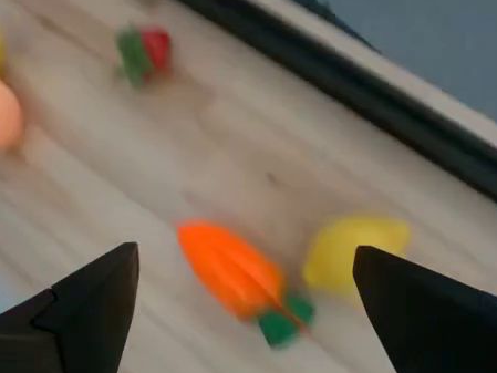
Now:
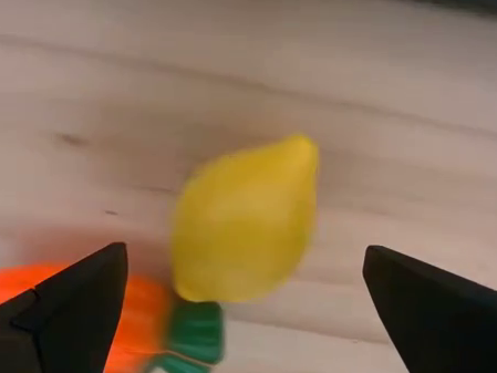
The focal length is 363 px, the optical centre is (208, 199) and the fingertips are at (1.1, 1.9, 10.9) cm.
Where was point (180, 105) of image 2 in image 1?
[337, 187]
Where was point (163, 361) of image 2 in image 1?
[272, 313]
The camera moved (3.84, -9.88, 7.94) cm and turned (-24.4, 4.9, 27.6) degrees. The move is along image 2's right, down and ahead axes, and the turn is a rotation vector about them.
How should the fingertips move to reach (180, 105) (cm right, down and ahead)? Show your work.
Same point in image 1: (337, 187)
Lens distortion: small
Without the rotation = (337, 187) rotated by (24.4, -4.9, -27.6) degrees = (258, -33)
Parallax in y = -33 - 105 = -138 px
Pixels from centre = -33 - 199 = -232 px
Depth = (focal length * move down - pixels from centre * move ahead) / parallax = (363 * (-9.88) - (-232) * 7.94) / (-138) = (-3586.44 - (-1842.08)) / (-138) = -1744.36 / (-138) = 12.6 cm
Right of the camera = (x - centre x) * depth / focal length = (180 - 208) * 12.6 / 363 = -1.0 cm
Down from the camera = (y - centre y) * depth / focal length = (105 - 199) * 12.6 / 363 = -3.3 cm
Offset = (right, down, depth) - fingertips = (-1.0, -3.3, 12.6) - (1.1, 1.9, 10.9) = (-2.1, -5.2, 1.7) cm
If I closed now, would that point be between the fingertips? no
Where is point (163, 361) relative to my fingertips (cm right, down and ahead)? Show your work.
Same point in image 1: (272, 313)
Lens distortion: small
Without the rotation = (272, 313) rotated by (24.4, -4.9, -27.6) degrees = (247, 126)
Parallax in y = 126 - 361 = -235 px
Pixels from centre = 126 - 199 = -73 px
Depth = (focal length * move down - pixels from centre * move ahead) / parallax = (363 * (-9.88) - (-73) * 7.94) / (-235) = (-3586.44 - (-579.62)) / (-235) = -3006.82 / (-235) = 12.8 cm
Right of the camera = (x - centre x) * depth / focal length = (163 - 208) * 12.8 / 363 = -1.6 cm
Down from the camera = (y - centre y) * depth / focal length = (361 - 199) * 12.8 / 363 = 5.7 cm
Offset = (right, down, depth) - fingertips = (-1.6, 5.7, 12.8) - (1.1, 1.9, 10.9) = (-2.7, 3.8, 1.9) cm
If I closed now, would that point be between the fingertips? no
